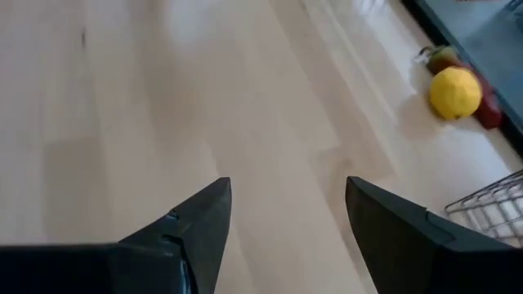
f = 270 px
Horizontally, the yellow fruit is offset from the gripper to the right.
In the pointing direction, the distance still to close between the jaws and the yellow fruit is 0.222 meters.
